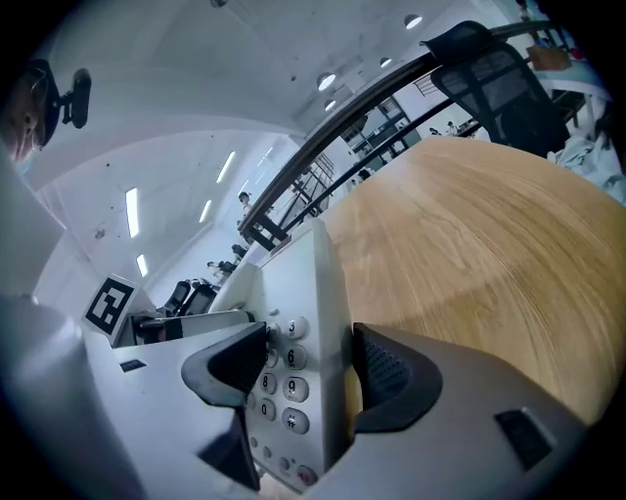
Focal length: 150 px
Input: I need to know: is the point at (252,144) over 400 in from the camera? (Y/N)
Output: N
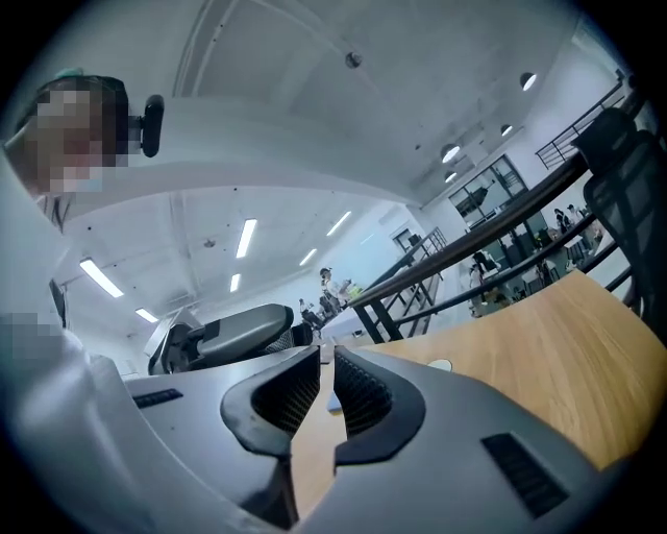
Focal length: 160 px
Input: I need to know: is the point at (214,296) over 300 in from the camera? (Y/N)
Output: N
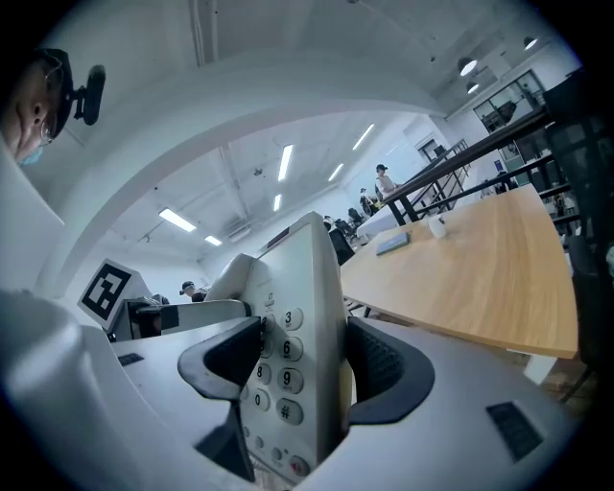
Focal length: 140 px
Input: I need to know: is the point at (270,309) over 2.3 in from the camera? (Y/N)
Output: Y
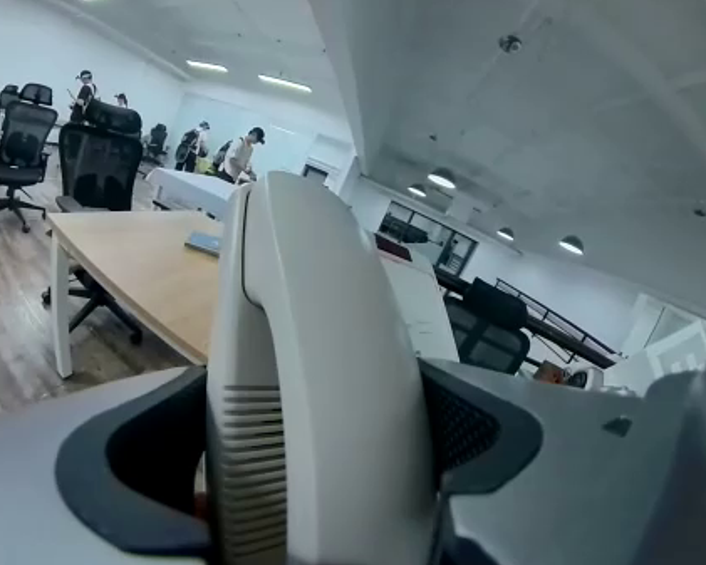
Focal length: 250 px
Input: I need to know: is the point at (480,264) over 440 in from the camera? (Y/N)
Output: N
